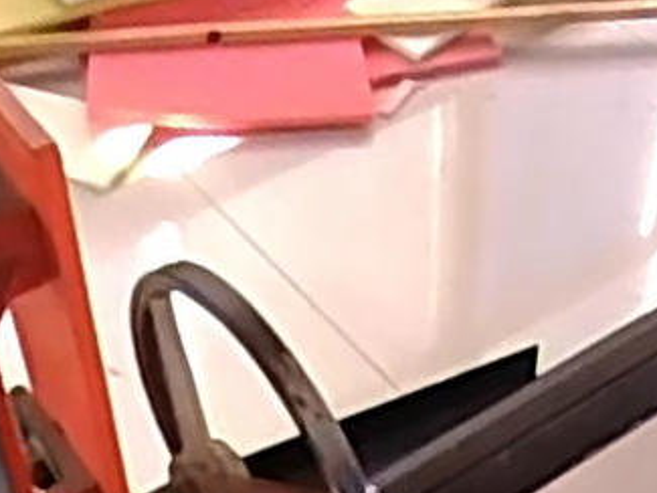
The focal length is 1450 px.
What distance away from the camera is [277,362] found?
708 mm

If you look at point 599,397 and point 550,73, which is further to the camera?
point 550,73

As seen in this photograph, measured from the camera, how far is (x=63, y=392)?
0.694m

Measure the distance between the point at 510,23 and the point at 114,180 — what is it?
703 millimetres

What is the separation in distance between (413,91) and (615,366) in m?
1.116

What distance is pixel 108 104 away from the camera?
2193 millimetres

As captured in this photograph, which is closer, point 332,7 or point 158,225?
point 158,225

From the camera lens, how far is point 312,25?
2349 millimetres

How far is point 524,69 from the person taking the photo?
2288 millimetres

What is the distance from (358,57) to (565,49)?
1.077ft

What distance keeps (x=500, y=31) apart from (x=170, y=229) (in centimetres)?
62.1

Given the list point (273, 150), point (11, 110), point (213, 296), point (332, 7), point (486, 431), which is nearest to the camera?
point (11, 110)

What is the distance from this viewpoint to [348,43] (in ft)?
7.666

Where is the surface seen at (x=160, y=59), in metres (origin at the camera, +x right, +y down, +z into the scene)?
(-0.248, -0.279, 2.238)

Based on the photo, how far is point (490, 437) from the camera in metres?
1.097

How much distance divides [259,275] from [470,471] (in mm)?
1212

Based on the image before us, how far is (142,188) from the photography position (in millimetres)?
2141

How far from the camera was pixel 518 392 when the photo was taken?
1120 mm

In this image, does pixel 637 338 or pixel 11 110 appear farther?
pixel 637 338

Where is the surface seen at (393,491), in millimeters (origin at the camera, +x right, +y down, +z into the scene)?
(47, 181, 1065)

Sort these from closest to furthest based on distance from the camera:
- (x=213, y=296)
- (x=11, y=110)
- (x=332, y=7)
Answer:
(x=11, y=110)
(x=213, y=296)
(x=332, y=7)

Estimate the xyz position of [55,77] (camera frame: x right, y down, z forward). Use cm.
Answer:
(-40.9, -25.4, 228.1)

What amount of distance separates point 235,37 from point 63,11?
0.258m
